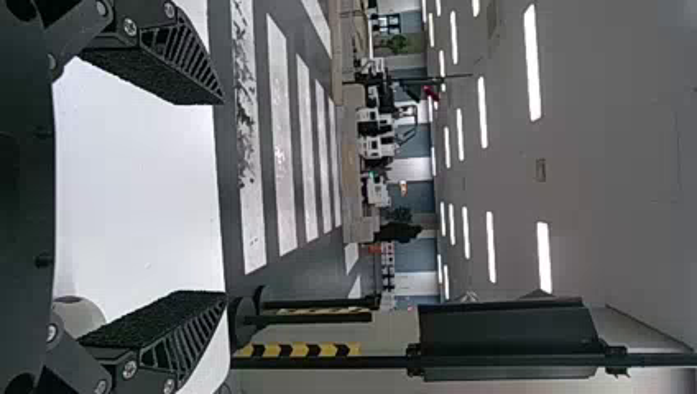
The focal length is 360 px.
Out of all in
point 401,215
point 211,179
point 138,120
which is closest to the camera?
point 138,120

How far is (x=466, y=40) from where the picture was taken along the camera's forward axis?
7367 millimetres

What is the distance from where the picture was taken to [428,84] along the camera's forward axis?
6.499 metres

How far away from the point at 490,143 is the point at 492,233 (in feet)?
5.096

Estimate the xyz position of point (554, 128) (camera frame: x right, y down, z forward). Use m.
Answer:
(2.032, -0.676, 3.596)

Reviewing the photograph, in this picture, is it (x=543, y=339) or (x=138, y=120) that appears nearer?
(x=138, y=120)

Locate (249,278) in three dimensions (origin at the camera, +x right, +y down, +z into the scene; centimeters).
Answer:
(-77.0, 60.9, 261.5)

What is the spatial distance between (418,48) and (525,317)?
11875 mm

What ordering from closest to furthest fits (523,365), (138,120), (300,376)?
(138,120) < (523,365) < (300,376)

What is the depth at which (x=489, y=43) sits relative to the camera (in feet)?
19.006

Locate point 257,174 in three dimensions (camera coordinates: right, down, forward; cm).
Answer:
(-77.4, -16.5, 285.5)

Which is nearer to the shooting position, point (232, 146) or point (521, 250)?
point (232, 146)

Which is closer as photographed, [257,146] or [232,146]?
[232,146]

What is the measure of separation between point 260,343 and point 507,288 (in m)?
4.283

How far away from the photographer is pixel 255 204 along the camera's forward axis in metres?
2.797

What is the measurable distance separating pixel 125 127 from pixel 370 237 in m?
6.457

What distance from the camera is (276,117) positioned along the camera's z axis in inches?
134.33

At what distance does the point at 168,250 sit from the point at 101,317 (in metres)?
0.228

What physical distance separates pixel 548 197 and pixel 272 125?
9.745 ft

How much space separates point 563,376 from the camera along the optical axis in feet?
5.014

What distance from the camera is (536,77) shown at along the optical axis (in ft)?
12.938

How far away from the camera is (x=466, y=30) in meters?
7.319

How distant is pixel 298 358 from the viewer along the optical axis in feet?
5.070
